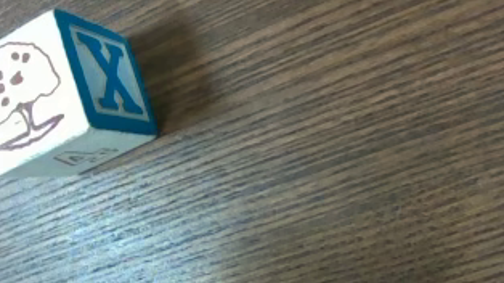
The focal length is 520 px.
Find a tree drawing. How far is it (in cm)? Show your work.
Location: (18, 79)
Edges: (12, 41), (28, 145)
Span in the image = √((28 − 12)² + (145 − 41)²) = 105 px
Actual span ≈ 2.4 cm
Distance = focal length × actual span ÷ span in the image = 520 × 2.4 ÷ 105 = 11.9 cm
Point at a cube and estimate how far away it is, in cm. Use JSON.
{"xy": [53, 87], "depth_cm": 11.6}
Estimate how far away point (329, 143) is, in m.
0.127
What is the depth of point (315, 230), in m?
0.127
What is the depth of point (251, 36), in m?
0.134
